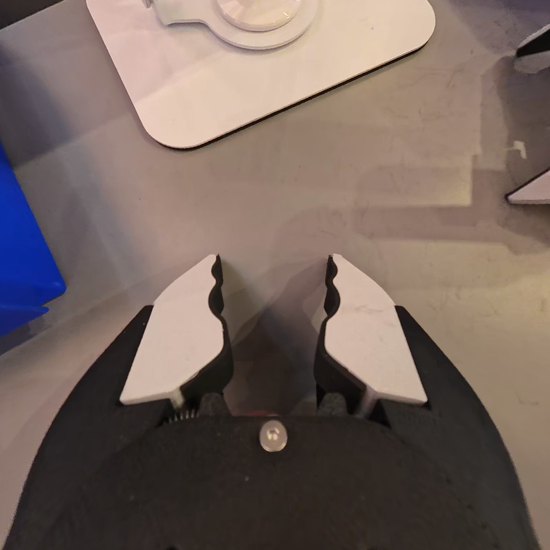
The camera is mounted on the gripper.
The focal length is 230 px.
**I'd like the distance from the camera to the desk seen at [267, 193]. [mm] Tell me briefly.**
About 152 mm.

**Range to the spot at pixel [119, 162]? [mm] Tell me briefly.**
The spot at pixel [119, 162] sits about 155 mm away.

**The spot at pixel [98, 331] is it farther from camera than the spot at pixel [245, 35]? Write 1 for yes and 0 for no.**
0

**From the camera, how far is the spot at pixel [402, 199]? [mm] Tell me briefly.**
Looks like 151 mm.

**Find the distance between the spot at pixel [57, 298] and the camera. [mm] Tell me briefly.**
Maybe 141 mm.

